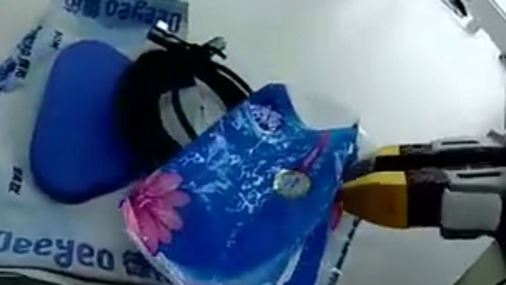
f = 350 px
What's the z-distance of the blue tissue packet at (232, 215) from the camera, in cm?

roughly 14.2 centimeters

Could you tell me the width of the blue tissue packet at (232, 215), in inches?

roughly 3.3 inches

